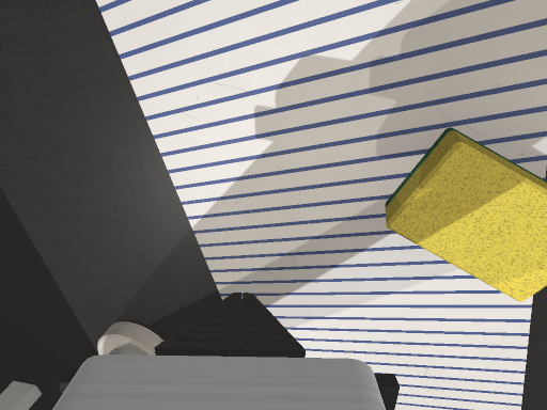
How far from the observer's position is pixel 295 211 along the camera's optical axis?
251 mm

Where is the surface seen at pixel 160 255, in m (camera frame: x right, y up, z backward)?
(-0.108, -0.049, -0.316)

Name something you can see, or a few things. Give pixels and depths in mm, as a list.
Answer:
- sponge (475,214): 186 mm

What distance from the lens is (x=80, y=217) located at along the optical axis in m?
0.32

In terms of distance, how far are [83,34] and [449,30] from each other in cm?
23.2

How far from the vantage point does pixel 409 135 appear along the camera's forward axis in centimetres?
20.3

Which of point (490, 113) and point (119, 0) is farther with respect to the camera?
point (119, 0)

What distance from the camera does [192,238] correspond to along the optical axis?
0.29 m

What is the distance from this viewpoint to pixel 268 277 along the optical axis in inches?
11.46

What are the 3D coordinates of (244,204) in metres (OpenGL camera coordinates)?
(-0.023, 0.000, -0.260)

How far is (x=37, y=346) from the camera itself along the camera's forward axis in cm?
193.8

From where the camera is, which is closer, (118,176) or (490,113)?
(490,113)

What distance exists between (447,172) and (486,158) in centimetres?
1.9

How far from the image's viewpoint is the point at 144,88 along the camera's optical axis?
0.768 feet

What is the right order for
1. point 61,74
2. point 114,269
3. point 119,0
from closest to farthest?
point 119,0 < point 61,74 < point 114,269

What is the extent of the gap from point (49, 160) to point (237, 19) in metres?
0.21

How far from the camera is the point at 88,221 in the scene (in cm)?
31.9

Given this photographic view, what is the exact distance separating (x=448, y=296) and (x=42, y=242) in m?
0.40
